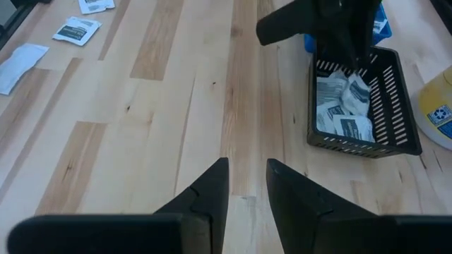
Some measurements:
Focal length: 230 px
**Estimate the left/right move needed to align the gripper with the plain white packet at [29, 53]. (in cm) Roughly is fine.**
left: 29

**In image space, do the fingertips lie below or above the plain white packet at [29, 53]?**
below

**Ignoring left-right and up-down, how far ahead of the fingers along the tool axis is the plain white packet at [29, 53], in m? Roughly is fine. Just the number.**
0.24

